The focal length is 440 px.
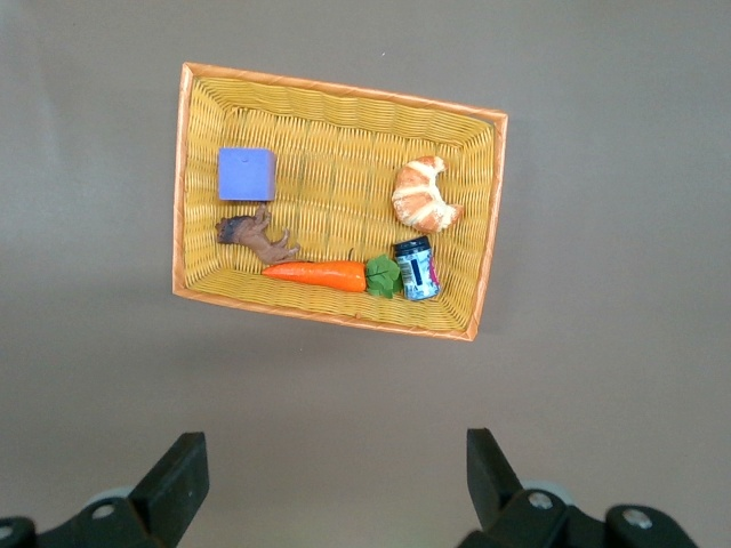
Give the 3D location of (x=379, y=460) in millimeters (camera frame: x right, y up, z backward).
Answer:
(17, -269, -642)

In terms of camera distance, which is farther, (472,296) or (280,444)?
(280,444)

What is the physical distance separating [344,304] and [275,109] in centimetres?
26.6

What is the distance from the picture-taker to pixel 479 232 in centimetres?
56.0

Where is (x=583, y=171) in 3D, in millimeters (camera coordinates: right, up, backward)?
(290, 141, -593)

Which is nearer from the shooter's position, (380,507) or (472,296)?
(472,296)

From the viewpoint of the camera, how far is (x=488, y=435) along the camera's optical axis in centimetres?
14.1

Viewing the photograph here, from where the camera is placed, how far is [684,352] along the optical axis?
0.623 m

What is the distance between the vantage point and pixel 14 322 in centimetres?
61.8

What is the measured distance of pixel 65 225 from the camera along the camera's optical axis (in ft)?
1.987

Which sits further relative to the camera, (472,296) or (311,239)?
(311,239)

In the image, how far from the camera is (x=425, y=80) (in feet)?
1.902

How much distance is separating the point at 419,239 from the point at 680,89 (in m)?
0.398

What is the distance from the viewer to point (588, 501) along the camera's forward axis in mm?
654

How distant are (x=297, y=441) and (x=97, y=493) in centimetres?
30.8

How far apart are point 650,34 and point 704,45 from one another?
0.070 metres

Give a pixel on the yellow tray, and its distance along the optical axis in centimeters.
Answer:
(343, 90), 51.7 centimeters

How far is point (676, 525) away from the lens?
0.094 metres
